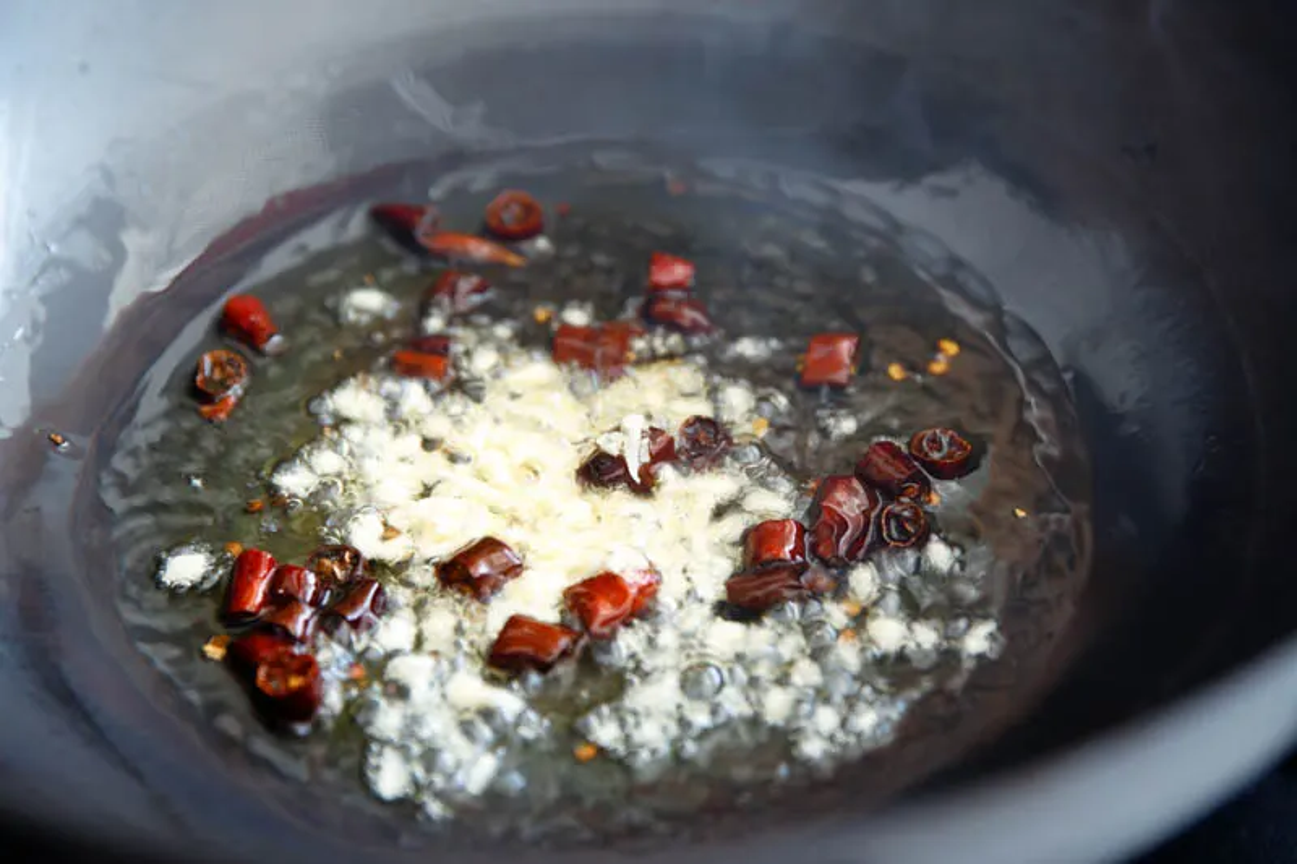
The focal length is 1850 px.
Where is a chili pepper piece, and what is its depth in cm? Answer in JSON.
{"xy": [469, 248], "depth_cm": 35.3}
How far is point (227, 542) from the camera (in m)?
0.303
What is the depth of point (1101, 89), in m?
0.352
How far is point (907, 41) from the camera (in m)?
0.368
